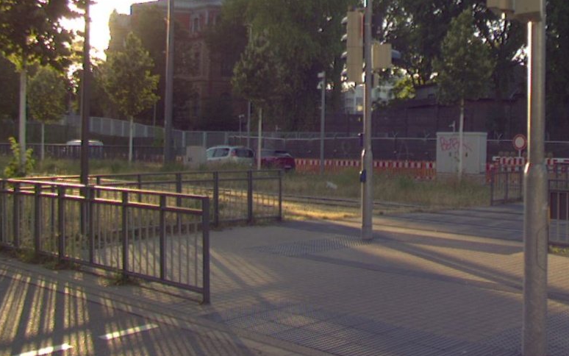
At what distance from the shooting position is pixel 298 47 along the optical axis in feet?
210

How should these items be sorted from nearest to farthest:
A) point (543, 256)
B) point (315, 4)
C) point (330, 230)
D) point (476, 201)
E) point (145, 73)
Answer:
point (543, 256)
point (330, 230)
point (476, 201)
point (145, 73)
point (315, 4)

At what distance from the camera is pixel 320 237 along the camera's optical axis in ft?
37.4

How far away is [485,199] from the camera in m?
19.9

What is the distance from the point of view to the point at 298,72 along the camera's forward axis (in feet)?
218

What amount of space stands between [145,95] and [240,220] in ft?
88.2

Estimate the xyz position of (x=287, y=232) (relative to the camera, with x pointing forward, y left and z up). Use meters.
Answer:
(12.13, -0.07, -0.85)

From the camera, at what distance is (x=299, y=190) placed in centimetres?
2407

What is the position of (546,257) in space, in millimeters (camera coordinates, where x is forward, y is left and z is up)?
(9154, -3319, -982)

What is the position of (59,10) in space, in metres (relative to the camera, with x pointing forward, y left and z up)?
(13.14, 3.98, 2.90)

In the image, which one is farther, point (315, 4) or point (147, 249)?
point (315, 4)

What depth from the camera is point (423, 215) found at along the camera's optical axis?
52.3 feet

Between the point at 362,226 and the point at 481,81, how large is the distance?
36.1ft

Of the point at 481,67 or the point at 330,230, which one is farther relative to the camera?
the point at 481,67

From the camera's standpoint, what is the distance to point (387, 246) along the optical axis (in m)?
10.3

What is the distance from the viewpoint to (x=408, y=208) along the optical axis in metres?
18.3

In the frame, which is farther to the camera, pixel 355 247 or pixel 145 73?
pixel 145 73

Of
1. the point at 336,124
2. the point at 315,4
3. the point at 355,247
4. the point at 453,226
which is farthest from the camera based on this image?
the point at 336,124

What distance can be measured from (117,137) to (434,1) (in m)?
45.3

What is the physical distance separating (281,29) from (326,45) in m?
5.62

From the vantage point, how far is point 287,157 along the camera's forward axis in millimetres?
41826

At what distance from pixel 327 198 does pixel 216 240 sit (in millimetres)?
11122

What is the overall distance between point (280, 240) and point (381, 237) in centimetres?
155
